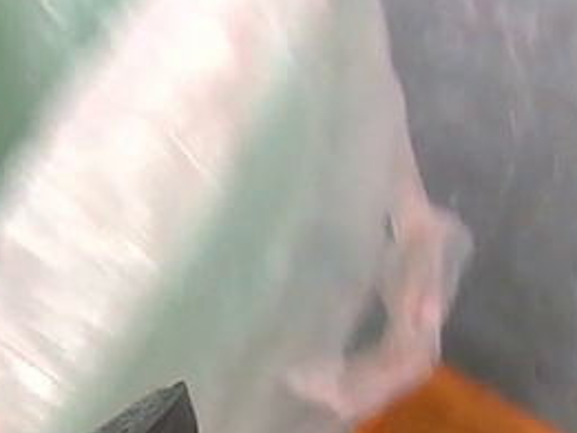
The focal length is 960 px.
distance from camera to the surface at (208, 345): 22.1 centimetres.
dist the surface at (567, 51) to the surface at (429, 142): 8.7 centimetres.
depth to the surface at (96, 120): 19.9 centimetres.
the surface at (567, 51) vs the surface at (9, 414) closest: The surface at (9, 414).
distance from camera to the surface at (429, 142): 47.6 centimetres.
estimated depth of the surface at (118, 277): 19.3 centimetres.
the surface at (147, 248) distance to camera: 19.4 centimetres.
